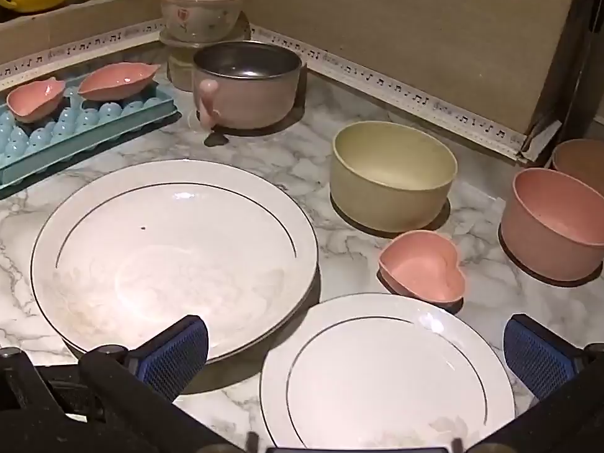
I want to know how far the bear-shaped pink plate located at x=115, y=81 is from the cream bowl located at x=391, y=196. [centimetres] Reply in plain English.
approx 33.5 cm
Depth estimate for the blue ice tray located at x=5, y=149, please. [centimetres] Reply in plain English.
Looks like 36.5 cm.
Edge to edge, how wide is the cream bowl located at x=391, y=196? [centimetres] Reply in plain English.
About 10.0 cm, judging by the image.
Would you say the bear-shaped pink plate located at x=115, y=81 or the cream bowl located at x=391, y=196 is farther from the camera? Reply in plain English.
The farther one is the bear-shaped pink plate.
